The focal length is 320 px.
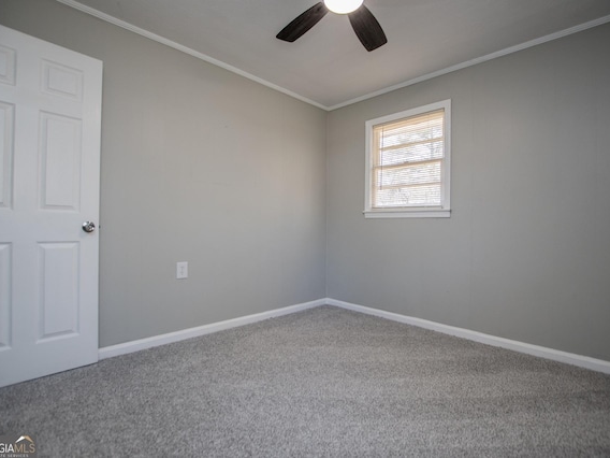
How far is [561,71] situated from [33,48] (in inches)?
136

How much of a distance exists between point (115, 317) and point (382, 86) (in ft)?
10.2

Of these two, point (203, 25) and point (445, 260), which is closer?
point (203, 25)

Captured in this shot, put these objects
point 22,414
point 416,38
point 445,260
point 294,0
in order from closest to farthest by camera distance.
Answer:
point 22,414 → point 294,0 → point 416,38 → point 445,260

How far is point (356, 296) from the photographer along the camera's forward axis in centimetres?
352

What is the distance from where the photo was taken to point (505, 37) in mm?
2306

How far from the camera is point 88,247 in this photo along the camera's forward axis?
2.10 metres

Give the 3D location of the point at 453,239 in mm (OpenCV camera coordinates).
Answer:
(1323, 90, 2779)

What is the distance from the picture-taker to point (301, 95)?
3.46m

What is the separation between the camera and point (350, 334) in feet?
9.02

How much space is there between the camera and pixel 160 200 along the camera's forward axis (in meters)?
2.50

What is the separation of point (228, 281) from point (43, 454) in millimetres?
1708

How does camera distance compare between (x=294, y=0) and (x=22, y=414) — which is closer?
(x=22, y=414)

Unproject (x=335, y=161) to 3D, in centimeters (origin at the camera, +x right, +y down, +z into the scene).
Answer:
(37, -80, 374)

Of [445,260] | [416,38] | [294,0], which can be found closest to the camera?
[294,0]

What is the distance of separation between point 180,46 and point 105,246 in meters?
1.67

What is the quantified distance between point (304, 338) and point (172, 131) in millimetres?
1997

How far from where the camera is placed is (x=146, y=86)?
242cm

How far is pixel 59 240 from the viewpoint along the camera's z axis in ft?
6.55

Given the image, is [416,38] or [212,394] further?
[416,38]

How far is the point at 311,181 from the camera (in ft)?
12.0

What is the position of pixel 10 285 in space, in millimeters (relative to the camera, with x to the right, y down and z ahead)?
(-1666, 319, 1834)

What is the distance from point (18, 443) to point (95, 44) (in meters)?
2.32
